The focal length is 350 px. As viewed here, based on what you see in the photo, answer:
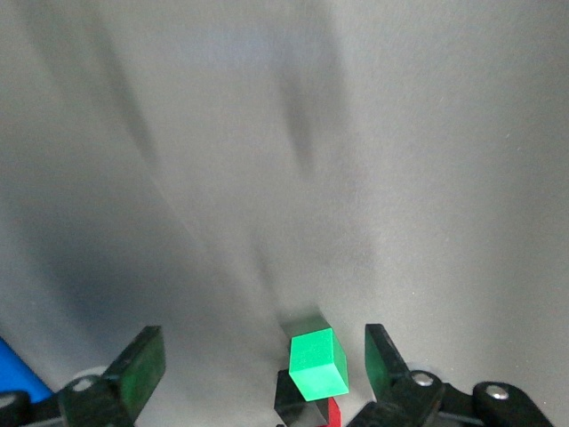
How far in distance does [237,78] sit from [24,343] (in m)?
0.305

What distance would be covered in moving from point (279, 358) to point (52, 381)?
22.6cm

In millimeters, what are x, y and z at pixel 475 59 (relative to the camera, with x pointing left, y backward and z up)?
(-98, -178, 82)

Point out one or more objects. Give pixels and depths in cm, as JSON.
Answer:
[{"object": "red cube", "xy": [333, 413], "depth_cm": 29.2}, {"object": "green cube", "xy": [319, 361], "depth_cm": 24.2}, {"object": "black cube", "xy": [299, 406], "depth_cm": 25.6}]

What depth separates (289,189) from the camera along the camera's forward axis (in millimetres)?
220

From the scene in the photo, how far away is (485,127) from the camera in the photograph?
7.63 inches

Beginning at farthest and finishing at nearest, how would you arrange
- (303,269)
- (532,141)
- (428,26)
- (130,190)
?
(303,269), (130,190), (532,141), (428,26)

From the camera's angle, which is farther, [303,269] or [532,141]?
[303,269]

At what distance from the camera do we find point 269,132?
204 millimetres

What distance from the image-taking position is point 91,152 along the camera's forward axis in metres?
0.217

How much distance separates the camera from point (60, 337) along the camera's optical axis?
30.0 cm

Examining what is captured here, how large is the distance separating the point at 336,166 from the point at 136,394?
15.4cm

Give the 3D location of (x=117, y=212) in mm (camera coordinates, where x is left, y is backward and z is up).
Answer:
(117, -236, 4)

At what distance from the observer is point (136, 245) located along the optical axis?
24.8cm

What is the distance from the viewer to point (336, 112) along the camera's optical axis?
0.642 feet

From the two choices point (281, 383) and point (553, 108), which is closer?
point (553, 108)

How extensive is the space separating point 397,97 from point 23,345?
369 mm

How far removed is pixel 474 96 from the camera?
0.187 meters
